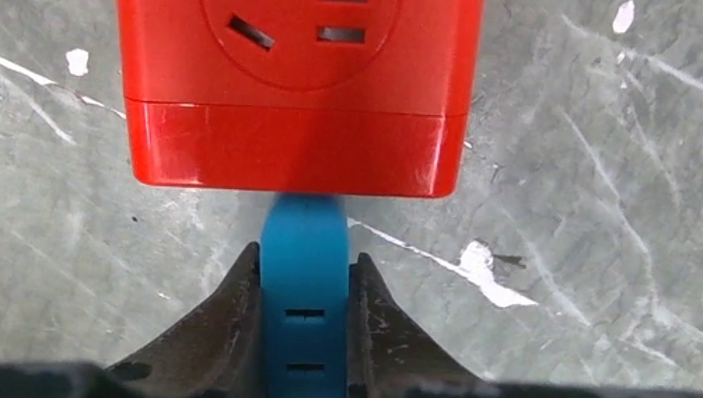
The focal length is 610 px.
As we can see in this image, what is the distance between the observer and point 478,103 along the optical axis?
0.165m

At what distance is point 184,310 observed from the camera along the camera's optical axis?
0.189 metres

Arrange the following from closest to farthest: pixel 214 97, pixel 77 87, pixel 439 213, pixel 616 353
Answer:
pixel 214 97 → pixel 77 87 → pixel 439 213 → pixel 616 353

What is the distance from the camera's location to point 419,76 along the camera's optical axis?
0.328 ft

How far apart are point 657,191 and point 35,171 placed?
17.9 centimetres

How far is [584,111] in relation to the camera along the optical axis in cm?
16.8

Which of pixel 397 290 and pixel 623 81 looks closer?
pixel 623 81

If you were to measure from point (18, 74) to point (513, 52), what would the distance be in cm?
13.0

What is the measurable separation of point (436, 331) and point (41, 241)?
0.408 feet

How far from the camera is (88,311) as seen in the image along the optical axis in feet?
0.614

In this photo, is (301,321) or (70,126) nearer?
(301,321)

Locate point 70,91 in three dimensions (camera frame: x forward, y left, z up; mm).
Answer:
(158, 75, 28)

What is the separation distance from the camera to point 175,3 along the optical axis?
94 mm

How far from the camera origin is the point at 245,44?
0.097 metres

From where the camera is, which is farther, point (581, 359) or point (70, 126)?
point (581, 359)

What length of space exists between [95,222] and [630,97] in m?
0.155

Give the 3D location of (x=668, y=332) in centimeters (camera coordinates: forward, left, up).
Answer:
(20.2, -10.5, -4.4)

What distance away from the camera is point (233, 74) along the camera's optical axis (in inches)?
3.90

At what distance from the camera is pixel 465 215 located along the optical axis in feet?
0.589

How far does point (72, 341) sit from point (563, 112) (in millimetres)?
165

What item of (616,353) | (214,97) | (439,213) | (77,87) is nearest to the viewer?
(214,97)

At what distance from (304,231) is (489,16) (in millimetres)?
82

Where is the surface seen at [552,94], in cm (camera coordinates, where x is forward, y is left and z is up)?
(16.5, -5.5, 2.9)
